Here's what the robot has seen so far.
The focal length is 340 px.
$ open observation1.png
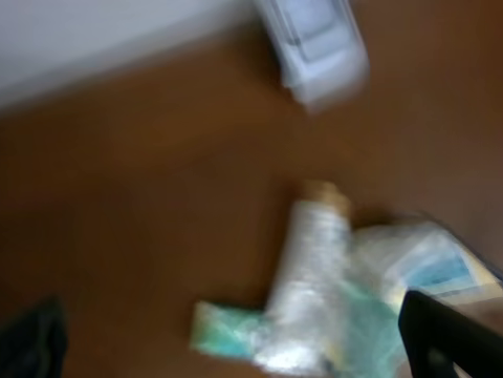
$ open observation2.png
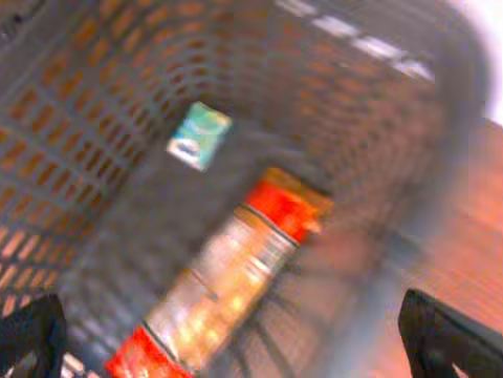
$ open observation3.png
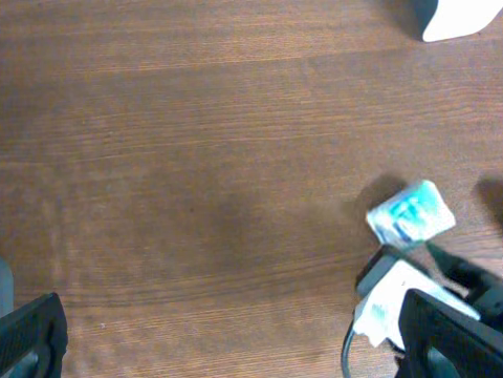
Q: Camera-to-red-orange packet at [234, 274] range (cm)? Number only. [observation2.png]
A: 37.1
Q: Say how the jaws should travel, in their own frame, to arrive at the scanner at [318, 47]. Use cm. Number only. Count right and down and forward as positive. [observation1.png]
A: +9.5, -4.7, +35.1
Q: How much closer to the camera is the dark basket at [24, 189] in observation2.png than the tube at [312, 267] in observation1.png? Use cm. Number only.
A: 8.7
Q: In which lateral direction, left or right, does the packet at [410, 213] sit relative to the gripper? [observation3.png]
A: right
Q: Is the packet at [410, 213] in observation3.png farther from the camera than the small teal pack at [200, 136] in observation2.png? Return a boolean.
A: False
